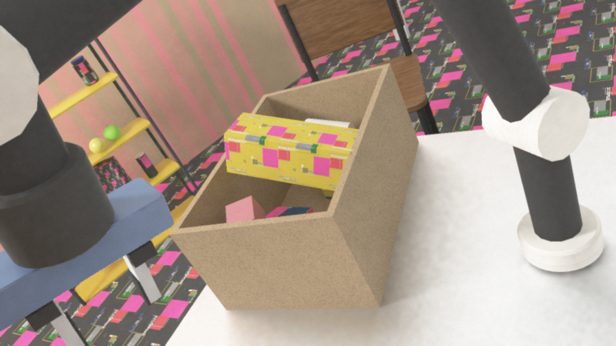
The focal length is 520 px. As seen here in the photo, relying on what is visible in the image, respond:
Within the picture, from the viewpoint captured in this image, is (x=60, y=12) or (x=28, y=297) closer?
(x=60, y=12)

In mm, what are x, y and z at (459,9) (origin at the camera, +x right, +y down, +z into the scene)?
(132, -142, 455)

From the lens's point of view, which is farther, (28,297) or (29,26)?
(28,297)

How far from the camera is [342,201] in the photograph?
2.127 ft

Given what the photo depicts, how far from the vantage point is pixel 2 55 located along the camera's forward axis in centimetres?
27.8

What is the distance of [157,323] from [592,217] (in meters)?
1.845

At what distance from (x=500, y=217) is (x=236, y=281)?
390 mm

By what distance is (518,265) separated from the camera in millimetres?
667

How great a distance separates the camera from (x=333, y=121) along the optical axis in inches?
36.00

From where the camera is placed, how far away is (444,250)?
0.740 m

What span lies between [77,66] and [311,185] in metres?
1.916

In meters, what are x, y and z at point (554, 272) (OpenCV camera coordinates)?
(0.300, 0.121, 0.638)

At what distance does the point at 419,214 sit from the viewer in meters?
0.820

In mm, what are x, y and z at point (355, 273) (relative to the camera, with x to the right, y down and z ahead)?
(62, 130, 675)

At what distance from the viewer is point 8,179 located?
32.0 centimetres

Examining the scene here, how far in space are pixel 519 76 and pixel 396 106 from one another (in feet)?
1.296

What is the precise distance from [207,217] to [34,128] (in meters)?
0.496

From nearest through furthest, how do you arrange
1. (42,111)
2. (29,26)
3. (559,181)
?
(29,26) < (42,111) < (559,181)

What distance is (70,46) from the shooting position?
0.313 metres

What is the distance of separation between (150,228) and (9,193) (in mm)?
104

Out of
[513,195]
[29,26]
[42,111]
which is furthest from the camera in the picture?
[513,195]

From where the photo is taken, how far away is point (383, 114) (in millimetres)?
830

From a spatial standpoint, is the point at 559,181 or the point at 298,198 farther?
the point at 298,198
